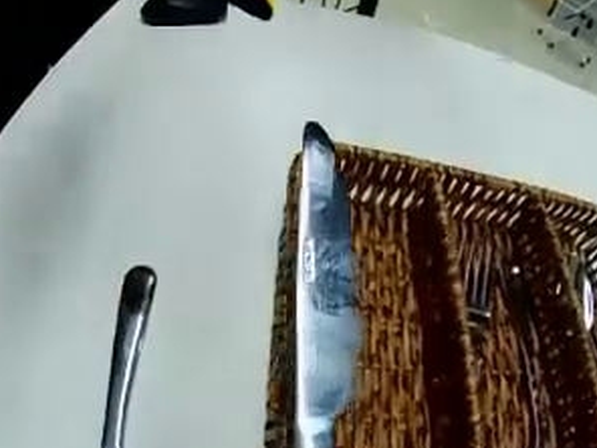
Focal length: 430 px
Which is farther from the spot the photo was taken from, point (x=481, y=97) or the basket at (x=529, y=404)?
Point (x=481, y=97)
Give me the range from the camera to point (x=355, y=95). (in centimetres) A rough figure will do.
38 centimetres
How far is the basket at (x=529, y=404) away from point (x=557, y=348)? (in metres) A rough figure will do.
0.04 metres
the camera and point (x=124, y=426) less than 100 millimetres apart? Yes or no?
No
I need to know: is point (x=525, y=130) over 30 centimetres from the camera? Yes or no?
Yes
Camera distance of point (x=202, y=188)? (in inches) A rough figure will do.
11 inches
